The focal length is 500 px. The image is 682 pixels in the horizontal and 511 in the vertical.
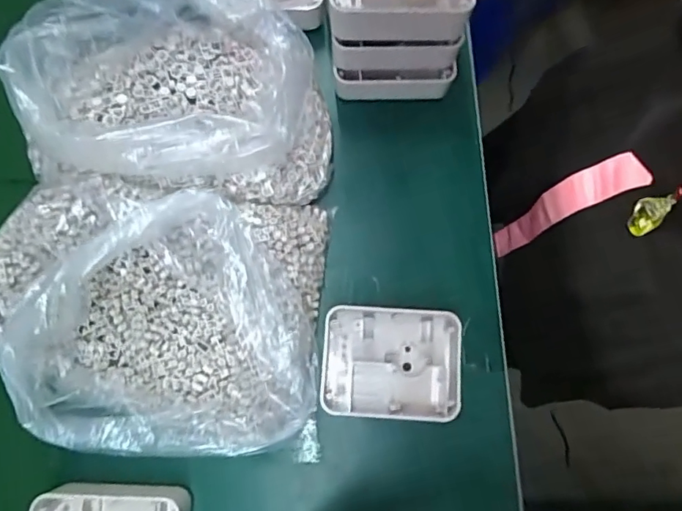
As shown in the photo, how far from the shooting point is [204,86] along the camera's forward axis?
536 millimetres

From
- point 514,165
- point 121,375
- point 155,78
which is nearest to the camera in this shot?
point 121,375

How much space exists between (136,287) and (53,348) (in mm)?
87

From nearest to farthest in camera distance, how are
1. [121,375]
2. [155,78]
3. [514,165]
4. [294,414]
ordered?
[294,414] → [121,375] → [155,78] → [514,165]

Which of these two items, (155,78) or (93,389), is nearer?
(93,389)

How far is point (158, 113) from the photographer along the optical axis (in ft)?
1.726

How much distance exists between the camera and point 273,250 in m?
0.473

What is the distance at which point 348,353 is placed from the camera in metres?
0.502

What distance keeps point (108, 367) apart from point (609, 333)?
448 millimetres

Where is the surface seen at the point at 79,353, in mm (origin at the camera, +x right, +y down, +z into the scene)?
(-244, 91, 478)

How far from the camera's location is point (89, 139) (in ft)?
1.430

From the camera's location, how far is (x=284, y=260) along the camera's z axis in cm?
47.7

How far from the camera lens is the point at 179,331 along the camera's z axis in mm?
483

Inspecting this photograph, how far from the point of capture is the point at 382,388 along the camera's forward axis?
1.628ft

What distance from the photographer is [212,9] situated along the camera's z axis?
496mm

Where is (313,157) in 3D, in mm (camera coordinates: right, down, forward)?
(-28, -100, 512)

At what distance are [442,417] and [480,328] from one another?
0.098 m

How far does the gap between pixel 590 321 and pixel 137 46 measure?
514 mm

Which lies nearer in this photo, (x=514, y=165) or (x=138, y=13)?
(x=138, y=13)

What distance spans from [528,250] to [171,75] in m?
0.423

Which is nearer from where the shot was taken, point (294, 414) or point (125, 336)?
point (294, 414)

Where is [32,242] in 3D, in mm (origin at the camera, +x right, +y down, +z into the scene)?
(-277, -12, 459)
